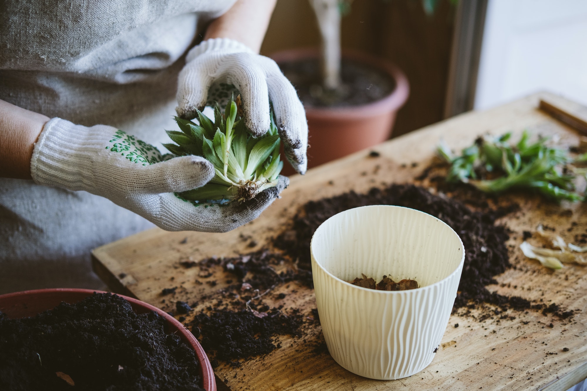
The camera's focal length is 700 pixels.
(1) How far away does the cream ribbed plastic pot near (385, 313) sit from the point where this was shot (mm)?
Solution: 516 mm
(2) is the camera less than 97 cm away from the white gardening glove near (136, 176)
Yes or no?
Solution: yes
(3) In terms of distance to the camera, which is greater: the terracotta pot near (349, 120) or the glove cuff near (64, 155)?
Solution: the terracotta pot
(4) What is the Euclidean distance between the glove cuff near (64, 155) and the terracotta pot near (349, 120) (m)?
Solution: 0.63 m
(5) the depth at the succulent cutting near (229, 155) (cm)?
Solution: 62 cm
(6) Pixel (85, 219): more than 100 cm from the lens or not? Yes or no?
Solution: no
